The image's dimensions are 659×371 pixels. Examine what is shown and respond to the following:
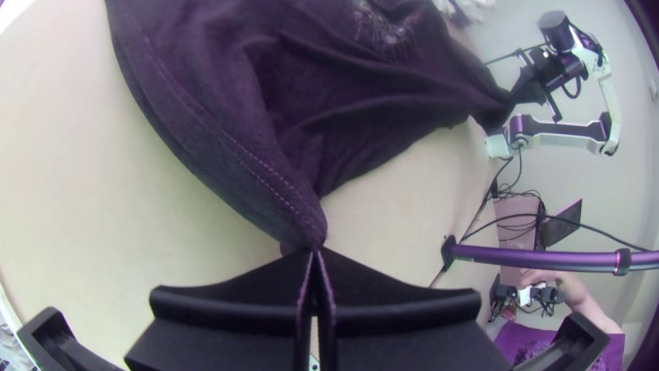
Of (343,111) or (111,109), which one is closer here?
(111,109)

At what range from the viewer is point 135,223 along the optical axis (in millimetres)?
165

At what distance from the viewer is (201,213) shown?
20.0cm

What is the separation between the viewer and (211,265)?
20.0 centimetres

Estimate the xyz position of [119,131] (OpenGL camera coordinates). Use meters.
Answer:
(-0.195, 0.052, -0.159)

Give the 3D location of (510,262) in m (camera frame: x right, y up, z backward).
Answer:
(0.275, -0.113, -0.276)

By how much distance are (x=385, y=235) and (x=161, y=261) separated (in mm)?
267

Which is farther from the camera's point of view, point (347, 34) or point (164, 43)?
point (347, 34)

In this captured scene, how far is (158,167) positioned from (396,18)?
0.42 meters

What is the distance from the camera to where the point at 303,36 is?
266 mm

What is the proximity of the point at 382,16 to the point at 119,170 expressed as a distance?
42.4 centimetres

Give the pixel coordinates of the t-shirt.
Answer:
(225, 146)

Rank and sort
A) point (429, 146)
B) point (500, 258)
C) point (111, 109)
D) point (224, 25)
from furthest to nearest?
point (429, 146), point (500, 258), point (224, 25), point (111, 109)

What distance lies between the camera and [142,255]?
0.17 metres

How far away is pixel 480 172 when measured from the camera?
487 mm

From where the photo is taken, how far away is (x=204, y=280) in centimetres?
19.5

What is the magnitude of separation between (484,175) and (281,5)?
0.55 m

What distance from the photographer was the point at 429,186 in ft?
1.22
